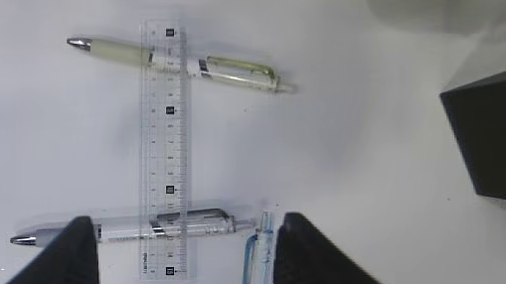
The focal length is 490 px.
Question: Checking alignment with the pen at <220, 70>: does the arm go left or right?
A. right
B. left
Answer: A.

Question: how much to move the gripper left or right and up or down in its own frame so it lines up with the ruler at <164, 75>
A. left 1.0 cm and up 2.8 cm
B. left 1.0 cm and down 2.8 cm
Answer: B.

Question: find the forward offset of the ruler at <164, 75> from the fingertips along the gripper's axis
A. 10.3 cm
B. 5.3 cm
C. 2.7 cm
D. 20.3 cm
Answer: D.

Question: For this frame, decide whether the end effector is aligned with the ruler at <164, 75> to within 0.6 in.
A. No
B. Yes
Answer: A.

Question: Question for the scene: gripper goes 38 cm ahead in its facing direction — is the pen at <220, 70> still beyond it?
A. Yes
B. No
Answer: B.

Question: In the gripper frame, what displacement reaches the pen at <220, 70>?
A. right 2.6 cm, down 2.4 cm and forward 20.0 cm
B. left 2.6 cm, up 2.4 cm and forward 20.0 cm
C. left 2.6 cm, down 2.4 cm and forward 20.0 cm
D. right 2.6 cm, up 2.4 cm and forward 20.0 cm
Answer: A.

